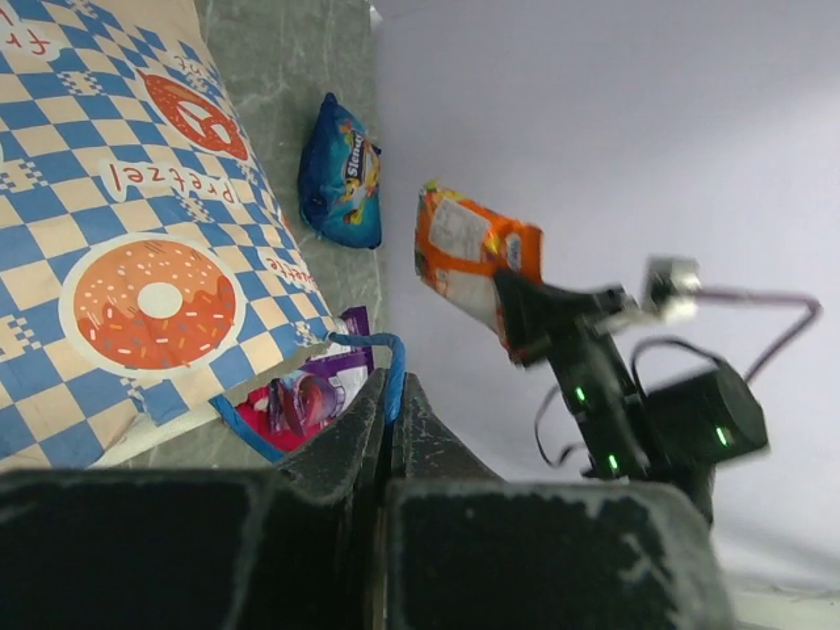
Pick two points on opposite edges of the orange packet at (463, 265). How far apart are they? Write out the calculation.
True size ≈ 10.0 cm
Opposite edges: (446, 296), (495, 212)
Size in pixels = √((495 - 446)² + (296 - 212)²) = 97 px
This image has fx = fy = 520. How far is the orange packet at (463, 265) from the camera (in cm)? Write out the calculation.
Distance from the camera = focal length × true size / size in pixels = 520 × 10.0 / 97 = 53.6 cm
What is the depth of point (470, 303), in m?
0.51
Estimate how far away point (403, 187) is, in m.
0.92
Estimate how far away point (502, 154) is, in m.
0.84
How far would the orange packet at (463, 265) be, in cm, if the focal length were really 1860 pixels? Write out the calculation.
Distance from the camera = focal length × true size / size in pixels = 1860 × 10.0 / 97 = 191.8 cm
